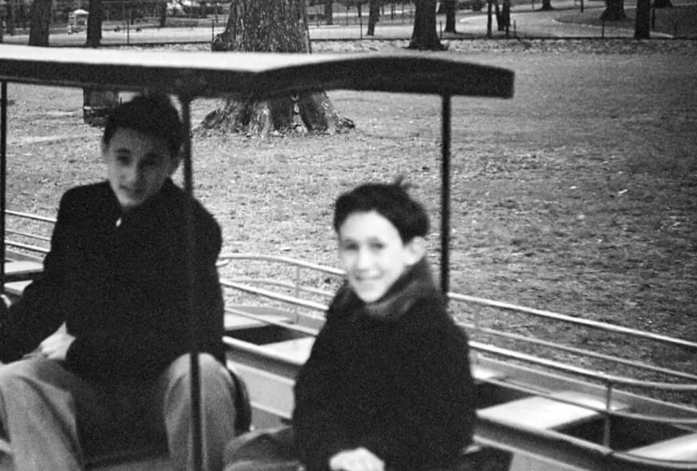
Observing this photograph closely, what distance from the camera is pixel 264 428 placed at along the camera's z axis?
16.9ft

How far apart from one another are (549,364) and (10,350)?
6.28 feet

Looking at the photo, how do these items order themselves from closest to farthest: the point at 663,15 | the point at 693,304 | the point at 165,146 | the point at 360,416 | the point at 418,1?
the point at 360,416
the point at 165,146
the point at 693,304
the point at 663,15
the point at 418,1

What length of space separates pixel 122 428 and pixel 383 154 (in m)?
10.2

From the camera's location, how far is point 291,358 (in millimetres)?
5030

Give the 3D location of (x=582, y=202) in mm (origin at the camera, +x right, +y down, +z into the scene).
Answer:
(2240, -313, 11747)

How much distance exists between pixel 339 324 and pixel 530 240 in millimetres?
7183

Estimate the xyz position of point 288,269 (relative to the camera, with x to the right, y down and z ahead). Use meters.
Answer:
(-0.47, 0.27, 9.70)

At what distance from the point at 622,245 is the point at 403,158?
14.2 ft

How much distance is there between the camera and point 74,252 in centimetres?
426

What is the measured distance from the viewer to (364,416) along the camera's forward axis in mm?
3304

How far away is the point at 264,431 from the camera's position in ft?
12.0

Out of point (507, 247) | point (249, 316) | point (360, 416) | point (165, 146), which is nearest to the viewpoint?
point (360, 416)

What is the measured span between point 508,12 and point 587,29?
295cm

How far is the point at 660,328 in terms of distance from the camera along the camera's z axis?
26.2 ft

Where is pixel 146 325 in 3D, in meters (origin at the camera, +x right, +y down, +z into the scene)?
(-0.66, 0.29, 3.97)

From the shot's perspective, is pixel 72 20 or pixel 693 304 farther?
pixel 72 20

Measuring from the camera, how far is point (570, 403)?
4.26 metres

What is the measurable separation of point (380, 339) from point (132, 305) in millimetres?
1052

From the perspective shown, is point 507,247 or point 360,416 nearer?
point 360,416

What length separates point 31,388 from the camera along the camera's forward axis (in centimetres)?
388

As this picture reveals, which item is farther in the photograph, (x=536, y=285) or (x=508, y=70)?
(x=536, y=285)

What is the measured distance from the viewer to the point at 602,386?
15.8 feet
